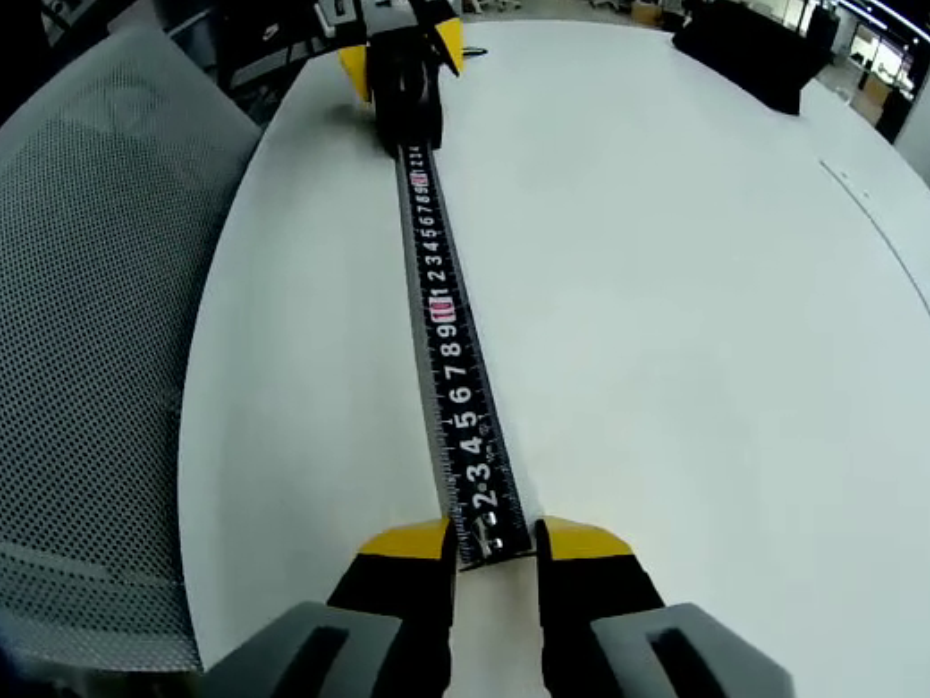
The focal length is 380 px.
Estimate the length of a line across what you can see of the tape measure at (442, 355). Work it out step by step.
Actual span ≈ 2.6 cm
Opposite edges: (417, 362), (479, 346)
Span in the image = √((479 − 417)² + (362 − 346)²) = 64 px
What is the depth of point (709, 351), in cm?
15.8
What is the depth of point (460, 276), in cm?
17.6
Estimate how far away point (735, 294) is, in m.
0.174
